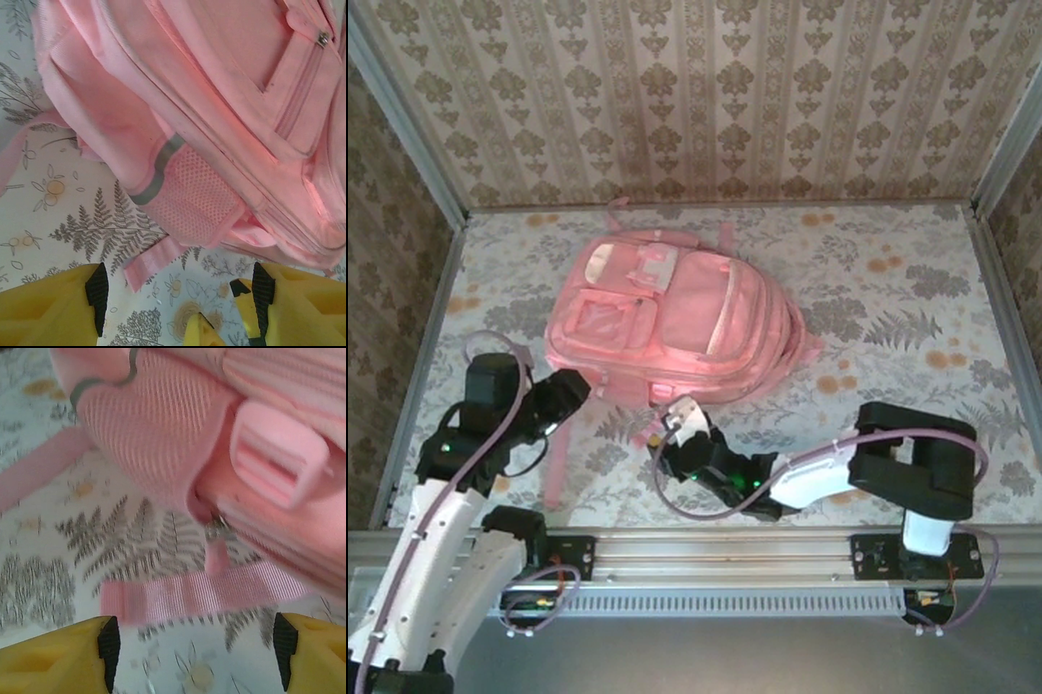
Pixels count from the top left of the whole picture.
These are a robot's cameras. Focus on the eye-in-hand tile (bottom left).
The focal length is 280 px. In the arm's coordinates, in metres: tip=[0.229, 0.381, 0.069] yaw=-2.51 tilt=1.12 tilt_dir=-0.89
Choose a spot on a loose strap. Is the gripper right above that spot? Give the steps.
Loose strap: pixel (198, 593)
Where the gripper would land: (207, 664)
Gap right in the picture ≈ -0.004 m
Gap up in the picture ≈ 0.037 m
Picture right, in the arm's axes = (cos(yaw), sin(yaw)) = (cos(-2.51), sin(-2.51)) = (-0.807, -0.590)
Picture up, in the arm's axes = (-sin(yaw), cos(yaw)) = (0.590, -0.807)
Move = gap right * picture right + gap up * picture up = -0.004 * (-0.807, -0.590) + 0.037 * (0.590, -0.807) = (0.025, -0.027) m
Goal = tip + move = (0.229, 0.381) + (0.025, -0.027) = (0.254, 0.354) m
Distance to move = sqrt(0.025^2 + (-0.027)^2) = 0.037 m
Lined up (within 0.02 m)? 0.037 >= 0.02, so no
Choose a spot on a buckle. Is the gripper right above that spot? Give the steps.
Buckle: pixel (277, 462)
Where the gripper would land: (207, 664)
Gap right in the picture ≈ 0.031 m
Gap up in the picture ≈ 0.042 m
Picture right, in the arm's axes = (cos(yaw), sin(yaw)) = (cos(-2.51), sin(-2.51)) = (-0.807, -0.590)
Picture up, in the arm's axes = (-sin(yaw), cos(yaw)) = (0.590, -0.807)
Move = gap right * picture right + gap up * picture up = 0.031 * (-0.807, -0.590) + 0.042 * (0.590, -0.807) = (0.000, -0.052) m
Goal = tip + move = (0.229, 0.381) + (0.000, -0.052) = (0.229, 0.329) m
Distance to move = sqrt(0.000^2 + (-0.052)^2) = 0.052 m
Lined up (within 0.02 m)? 0.052 >= 0.02, so no
